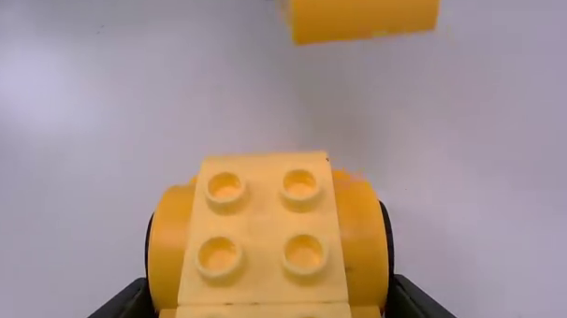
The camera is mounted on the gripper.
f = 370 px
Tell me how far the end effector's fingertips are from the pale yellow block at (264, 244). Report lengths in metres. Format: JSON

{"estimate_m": 0.029}

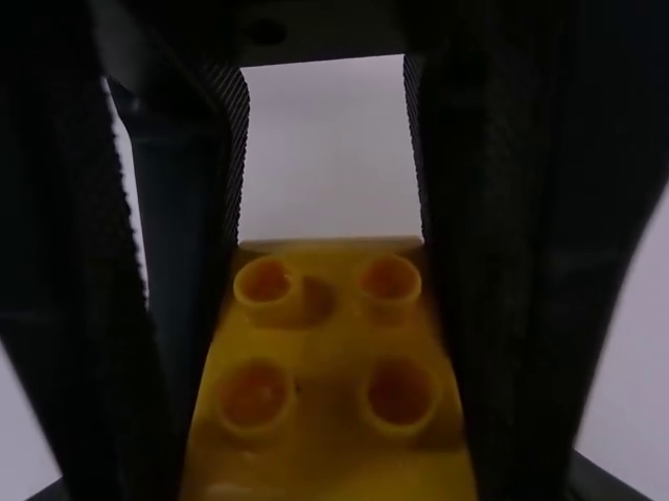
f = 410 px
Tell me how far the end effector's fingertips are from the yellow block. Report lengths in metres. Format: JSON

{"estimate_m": 0.048}

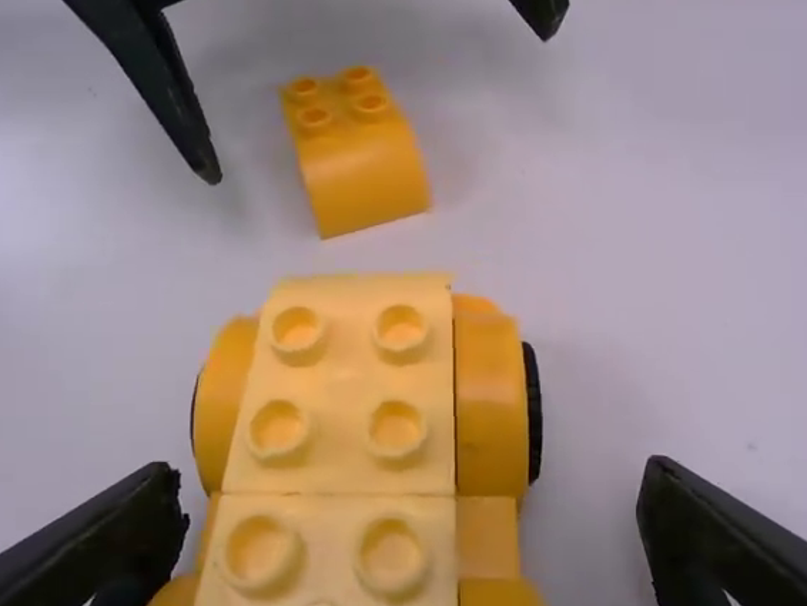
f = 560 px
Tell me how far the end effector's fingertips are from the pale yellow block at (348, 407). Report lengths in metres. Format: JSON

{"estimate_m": 0.024}

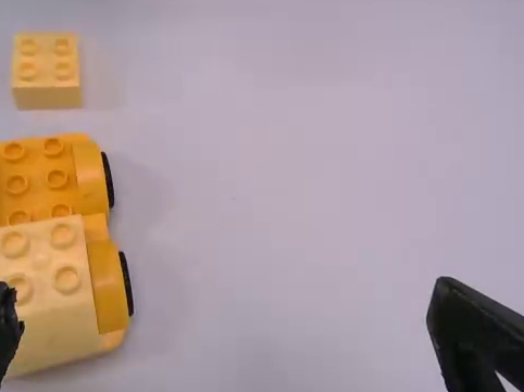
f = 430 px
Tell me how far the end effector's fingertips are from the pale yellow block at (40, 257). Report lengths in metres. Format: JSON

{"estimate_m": 0.084}

